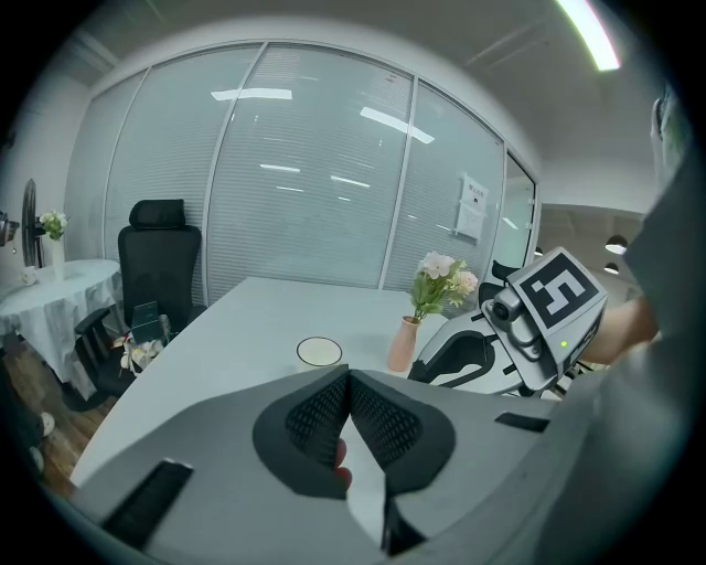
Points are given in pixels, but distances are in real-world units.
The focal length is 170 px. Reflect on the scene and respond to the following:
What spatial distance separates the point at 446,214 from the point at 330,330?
1.143 metres

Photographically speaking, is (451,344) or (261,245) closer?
(451,344)

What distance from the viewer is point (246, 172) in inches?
28.33

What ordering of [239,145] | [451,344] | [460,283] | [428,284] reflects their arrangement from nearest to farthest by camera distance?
1. [451,344]
2. [460,283]
3. [428,284]
4. [239,145]

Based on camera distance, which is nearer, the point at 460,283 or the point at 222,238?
the point at 460,283

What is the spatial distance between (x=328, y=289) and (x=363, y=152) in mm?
826

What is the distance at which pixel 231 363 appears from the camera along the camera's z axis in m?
0.285

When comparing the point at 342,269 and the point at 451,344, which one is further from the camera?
the point at 342,269

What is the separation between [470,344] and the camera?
15.8 centimetres

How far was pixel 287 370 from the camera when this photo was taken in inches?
12.39

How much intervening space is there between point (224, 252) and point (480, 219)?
1884mm

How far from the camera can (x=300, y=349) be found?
10.56 inches

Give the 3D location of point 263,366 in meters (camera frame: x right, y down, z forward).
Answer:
(-0.191, 0.180, 0.305)

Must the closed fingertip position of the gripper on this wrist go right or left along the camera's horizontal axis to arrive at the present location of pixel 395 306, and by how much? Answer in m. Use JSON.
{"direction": "right", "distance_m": 0.205}

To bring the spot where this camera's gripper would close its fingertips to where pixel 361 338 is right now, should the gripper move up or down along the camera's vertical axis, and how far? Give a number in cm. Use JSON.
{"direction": "down", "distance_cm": 11.8}

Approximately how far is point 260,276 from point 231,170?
633 mm

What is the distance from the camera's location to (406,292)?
112.5 cm

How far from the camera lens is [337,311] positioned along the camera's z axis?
2.115 feet

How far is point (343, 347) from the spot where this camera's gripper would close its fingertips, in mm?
349

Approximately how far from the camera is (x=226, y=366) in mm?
274

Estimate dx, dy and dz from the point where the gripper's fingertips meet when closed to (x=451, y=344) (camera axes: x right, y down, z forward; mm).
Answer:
(100, 16, 52)

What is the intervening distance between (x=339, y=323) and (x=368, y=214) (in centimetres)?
68.4

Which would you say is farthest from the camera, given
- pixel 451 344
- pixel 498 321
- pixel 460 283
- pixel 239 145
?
pixel 239 145

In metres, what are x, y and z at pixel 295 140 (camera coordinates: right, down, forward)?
(-0.323, -0.784, 0.728)

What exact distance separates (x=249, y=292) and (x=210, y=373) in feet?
1.527

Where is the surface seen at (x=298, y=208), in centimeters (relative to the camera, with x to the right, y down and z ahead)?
(-30.2, -40.8, 84.5)

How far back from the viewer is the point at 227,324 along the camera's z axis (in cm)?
40.7
